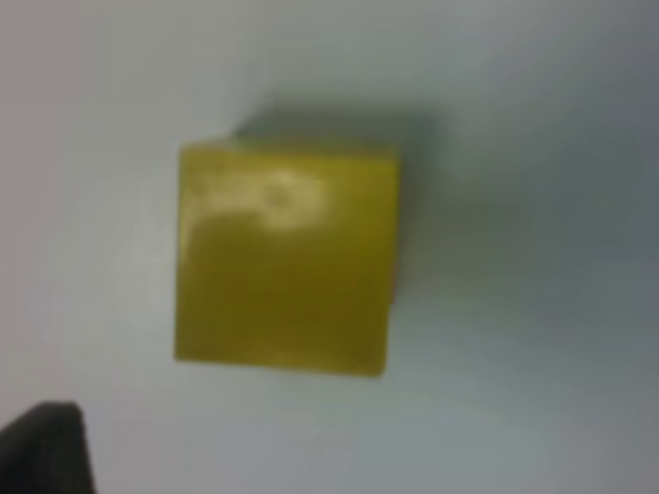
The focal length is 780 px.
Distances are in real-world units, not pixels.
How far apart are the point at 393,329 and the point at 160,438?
59mm

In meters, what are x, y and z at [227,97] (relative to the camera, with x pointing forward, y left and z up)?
(0.169, 0.022, 0.032)

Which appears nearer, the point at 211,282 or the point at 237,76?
the point at 211,282

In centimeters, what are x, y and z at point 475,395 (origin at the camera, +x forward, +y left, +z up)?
(17.6, -3.3, -3.3)

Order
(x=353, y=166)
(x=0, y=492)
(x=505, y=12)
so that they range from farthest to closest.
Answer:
1. (x=505, y=12)
2. (x=353, y=166)
3. (x=0, y=492)

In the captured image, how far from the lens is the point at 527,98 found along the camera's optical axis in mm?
165

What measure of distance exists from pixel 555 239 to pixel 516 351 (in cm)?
2.6

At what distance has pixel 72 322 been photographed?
179mm

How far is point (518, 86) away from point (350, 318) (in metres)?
0.064

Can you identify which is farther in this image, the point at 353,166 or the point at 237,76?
the point at 237,76

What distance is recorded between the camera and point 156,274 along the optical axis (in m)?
0.176

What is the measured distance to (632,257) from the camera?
0.553 feet

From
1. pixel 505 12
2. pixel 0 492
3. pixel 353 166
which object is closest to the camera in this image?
pixel 0 492

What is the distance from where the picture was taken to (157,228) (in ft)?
0.571

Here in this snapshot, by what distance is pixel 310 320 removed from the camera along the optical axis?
13.9cm

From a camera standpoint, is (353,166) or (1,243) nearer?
(353,166)

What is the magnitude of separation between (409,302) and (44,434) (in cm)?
8.8

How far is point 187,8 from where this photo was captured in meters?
0.166

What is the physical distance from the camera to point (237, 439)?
181mm

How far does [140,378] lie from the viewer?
180 millimetres

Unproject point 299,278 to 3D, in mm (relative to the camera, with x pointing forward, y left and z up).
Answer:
(139, 5, -6)

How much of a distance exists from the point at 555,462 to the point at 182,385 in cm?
8.6

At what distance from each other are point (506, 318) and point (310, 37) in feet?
0.243
